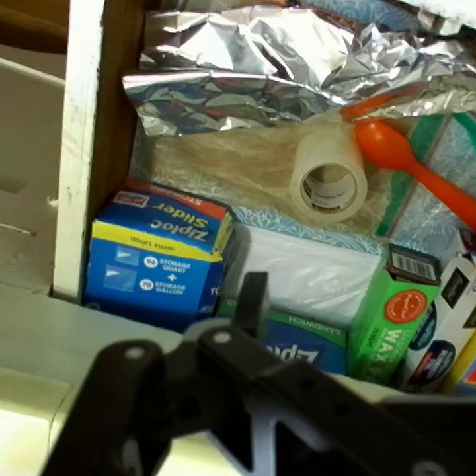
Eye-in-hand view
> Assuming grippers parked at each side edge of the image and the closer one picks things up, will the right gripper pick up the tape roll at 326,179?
yes
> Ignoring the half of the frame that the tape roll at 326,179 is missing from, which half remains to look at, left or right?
right
